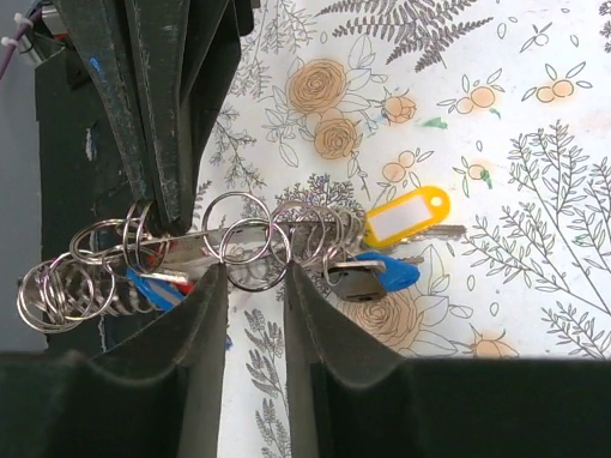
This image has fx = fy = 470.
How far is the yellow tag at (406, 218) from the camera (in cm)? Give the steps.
Real size: about 2.2 cm
Edges: (396, 197), (414, 234)
Size in pixels = sqrt((414 - 396)^2 + (234 - 197)^2) = 41 px
Depth = focal length * real size / size in pixels = 470 * 2.2 / 41 = 25.2 cm
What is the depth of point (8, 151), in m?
0.426
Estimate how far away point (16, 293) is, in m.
0.365
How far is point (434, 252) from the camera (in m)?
0.237
